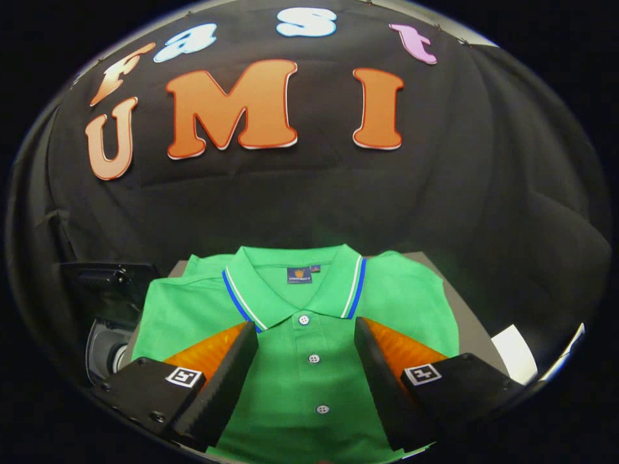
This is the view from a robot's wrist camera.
The real-world distance between the spot at pixel (407, 113) and the spot at pixel (383, 118) is approximately 0.098 m.
The spot at pixel (359, 140) has a depth from the camera of 0.532 m.
From the lens, the spot at pixel (401, 207) is about 0.651 m away.
The spot at pixel (251, 125) sits 0.479 m from the camera.
The spot at pixel (407, 113) is at a depth of 0.492 m.
